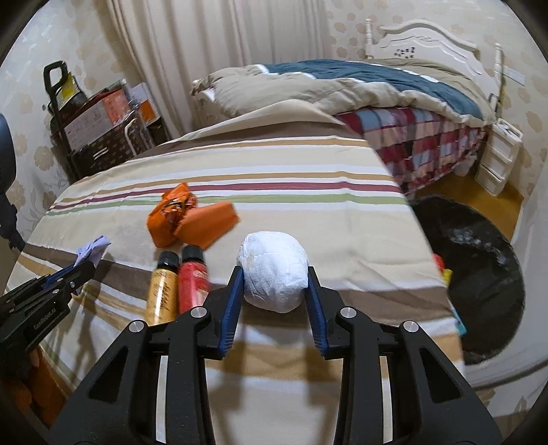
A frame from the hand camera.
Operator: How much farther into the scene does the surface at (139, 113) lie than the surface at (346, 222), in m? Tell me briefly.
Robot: Roughly 1.000 m.
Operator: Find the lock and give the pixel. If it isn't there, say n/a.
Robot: n/a
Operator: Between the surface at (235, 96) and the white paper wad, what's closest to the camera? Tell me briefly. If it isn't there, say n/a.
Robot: The closer one is the white paper wad.
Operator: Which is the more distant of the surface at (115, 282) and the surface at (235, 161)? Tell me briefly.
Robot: Farther: the surface at (235, 161)
